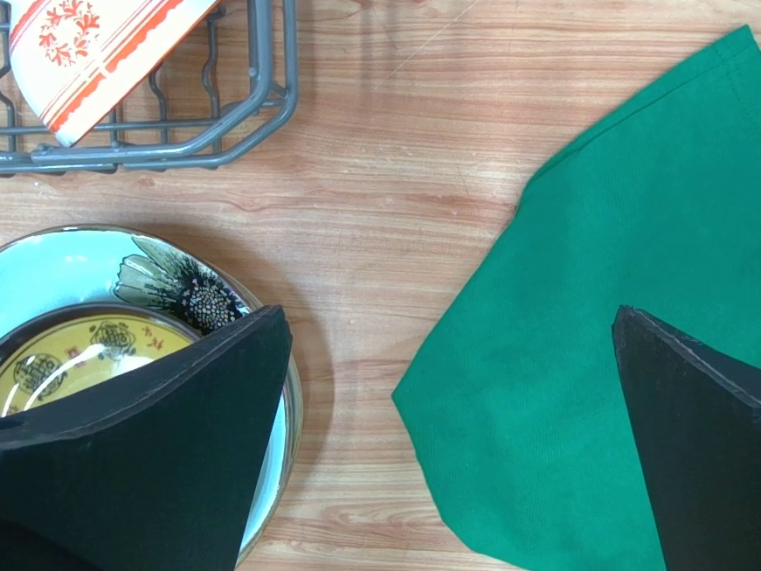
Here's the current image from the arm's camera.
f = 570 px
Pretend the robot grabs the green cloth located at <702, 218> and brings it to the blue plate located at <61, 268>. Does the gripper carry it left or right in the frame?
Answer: left
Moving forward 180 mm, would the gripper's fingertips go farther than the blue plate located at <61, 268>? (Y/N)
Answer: Y
